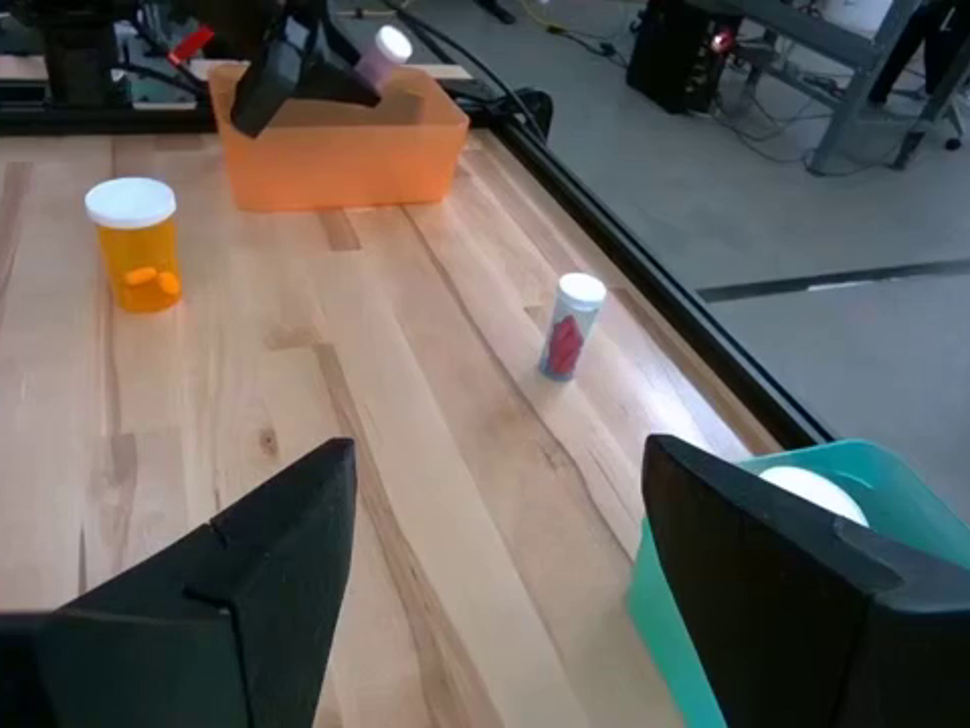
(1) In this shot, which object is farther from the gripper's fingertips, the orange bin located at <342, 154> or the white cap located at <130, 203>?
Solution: the orange bin
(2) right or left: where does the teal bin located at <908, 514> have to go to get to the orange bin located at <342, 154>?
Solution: left
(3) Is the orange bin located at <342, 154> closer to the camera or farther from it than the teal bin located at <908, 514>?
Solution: farther
